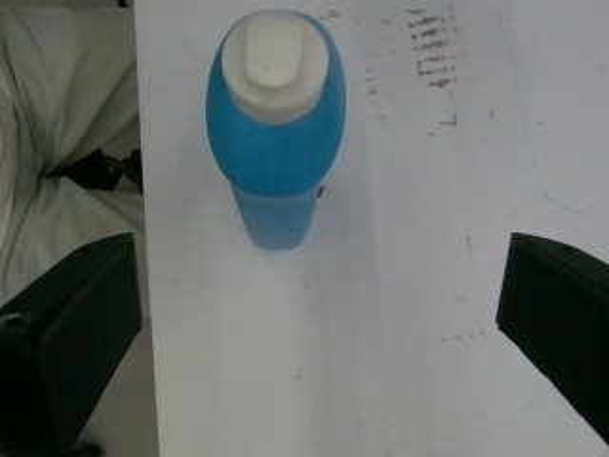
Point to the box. Not in the image.
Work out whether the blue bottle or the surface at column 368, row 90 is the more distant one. The surface at column 368, row 90.
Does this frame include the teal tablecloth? No.
